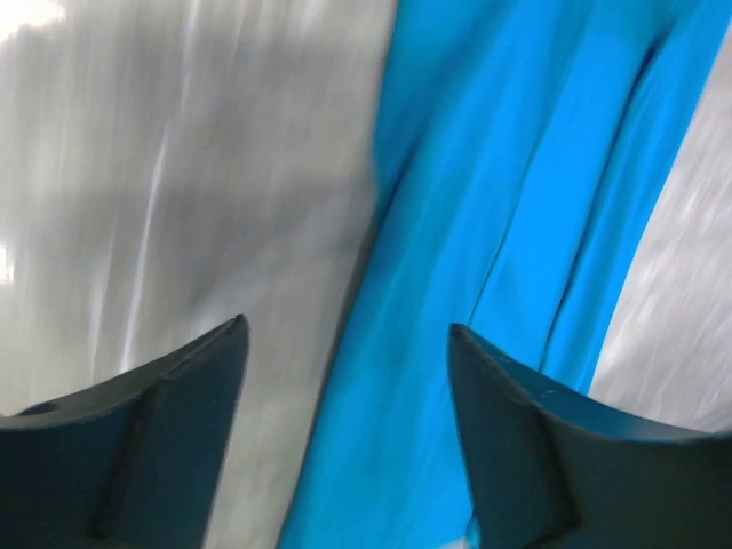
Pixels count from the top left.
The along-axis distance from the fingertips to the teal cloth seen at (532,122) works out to 0.121 meters.
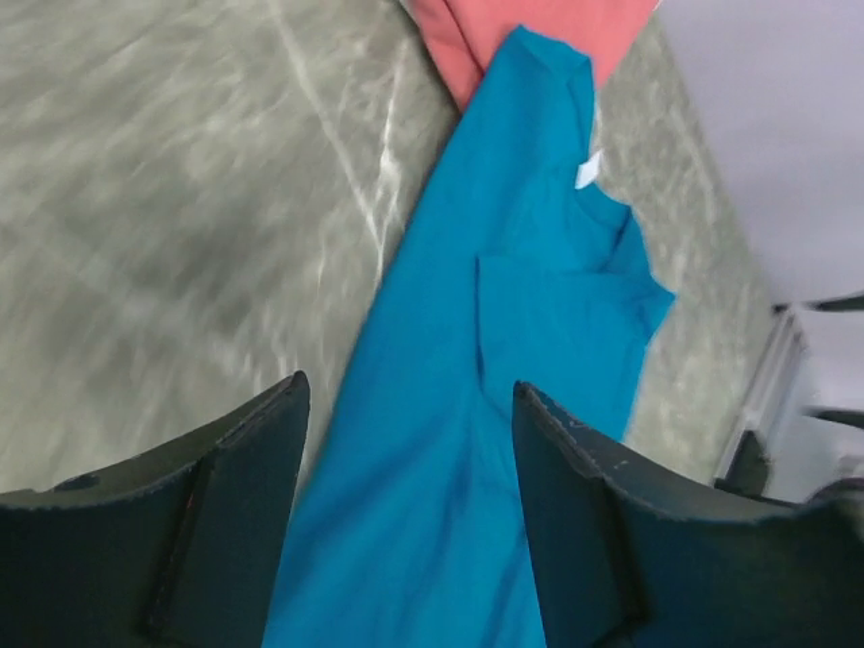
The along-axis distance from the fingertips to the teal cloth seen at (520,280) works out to 0.168 meters.
